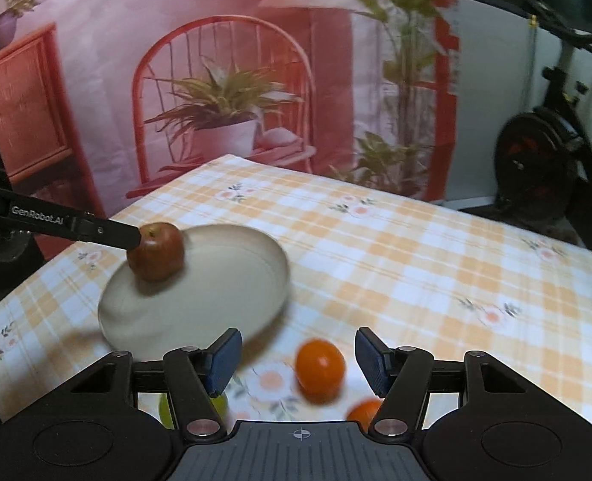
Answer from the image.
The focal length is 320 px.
So which is further, the spot at (530, 164) or the spot at (419, 44)?
(A) the spot at (530, 164)
(B) the spot at (419, 44)
(A)
Going by depth from the camera, is the spot at (195, 318) the nearer one relative to the spot at (376, 47)?
(A) Yes
(B) No
(A)
Please tell me the depth of the spot at (563, 346) as seen from the camera.
(A) 385 mm
(B) 209 mm
(C) 710 mm
(B)
For this image, is the spot at (557, 166) less than 2000 mm away from the camera?
(A) Yes
(B) No
(A)
Tell me the distance from the camera to the spot at (284, 265).
(A) 303 mm
(B) 475 mm
(A)
